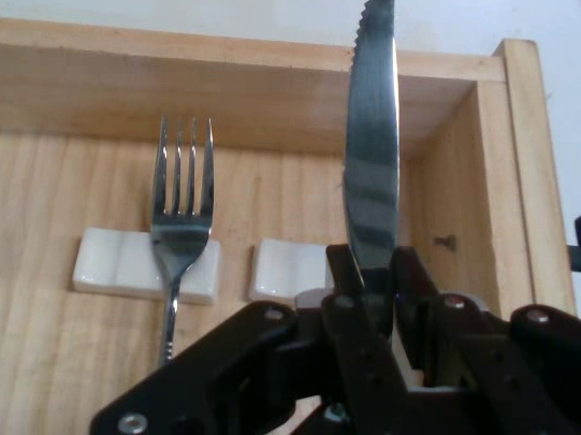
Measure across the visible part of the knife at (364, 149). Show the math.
Physical size ≈ 1.5 cm
Edge pixels: (345, 149), (398, 149)
Apparent size = 398 - 345 = 53 px
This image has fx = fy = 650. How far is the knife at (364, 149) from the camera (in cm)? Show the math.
Depth = focal length · physical size / apparent size = 650 · 1.5 / 53 = 18.4 cm
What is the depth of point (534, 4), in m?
0.487
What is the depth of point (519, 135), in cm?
30.2
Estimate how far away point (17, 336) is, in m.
0.342
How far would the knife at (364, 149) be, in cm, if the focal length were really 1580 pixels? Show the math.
Depth = focal length · physical size / apparent size = 1580 · 1.5 / 53 = 44.7 cm
